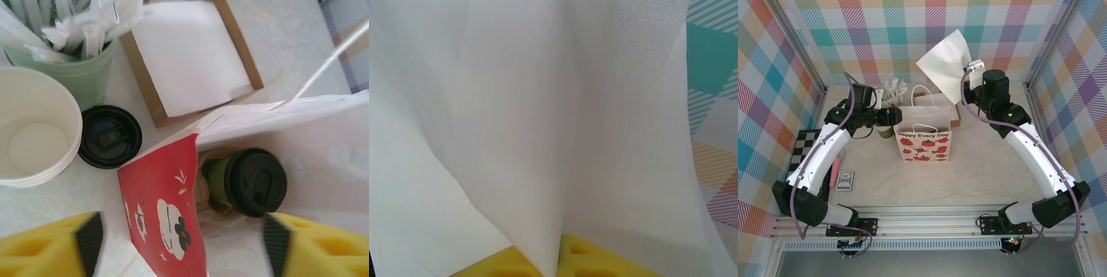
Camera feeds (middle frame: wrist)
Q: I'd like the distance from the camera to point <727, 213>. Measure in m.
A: About 0.558 meters from the camera.
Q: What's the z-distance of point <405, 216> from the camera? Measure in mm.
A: 122 millimeters from the camera.
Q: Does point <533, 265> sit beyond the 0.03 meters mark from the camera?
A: yep
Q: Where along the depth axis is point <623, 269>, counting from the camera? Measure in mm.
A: That's 68 millimeters.
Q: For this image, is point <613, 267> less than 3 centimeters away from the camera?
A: nope
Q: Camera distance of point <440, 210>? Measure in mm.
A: Looks like 120 millimeters.
